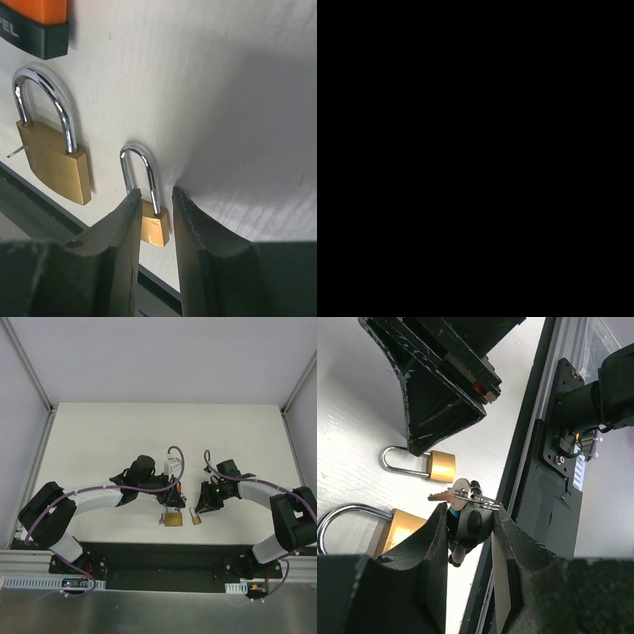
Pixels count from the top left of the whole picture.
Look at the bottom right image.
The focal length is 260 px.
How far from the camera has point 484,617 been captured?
28.1 centimetres

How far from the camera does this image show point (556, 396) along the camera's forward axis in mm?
400

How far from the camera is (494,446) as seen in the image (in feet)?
1.05

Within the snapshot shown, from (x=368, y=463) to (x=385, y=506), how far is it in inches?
1.57

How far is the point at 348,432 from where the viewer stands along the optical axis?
0.712 ft

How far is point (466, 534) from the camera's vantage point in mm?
122

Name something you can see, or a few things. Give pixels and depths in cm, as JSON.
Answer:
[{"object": "key", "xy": [452, 494], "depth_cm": 13.3}]

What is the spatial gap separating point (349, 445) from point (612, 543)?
0.46 metres

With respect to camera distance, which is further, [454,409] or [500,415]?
[500,415]

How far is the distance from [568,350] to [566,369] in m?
0.06

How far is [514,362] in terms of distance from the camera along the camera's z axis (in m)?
0.37

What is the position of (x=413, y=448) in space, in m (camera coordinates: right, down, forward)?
(-0.054, -0.023, 0.226)

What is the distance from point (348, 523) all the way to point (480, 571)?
14.7 centimetres

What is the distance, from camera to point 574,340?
48.2 cm

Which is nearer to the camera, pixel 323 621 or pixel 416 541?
pixel 323 621

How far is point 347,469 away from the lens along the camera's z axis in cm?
21.3

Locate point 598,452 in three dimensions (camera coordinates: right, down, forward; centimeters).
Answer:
(23.1, -4.3, 48.4)
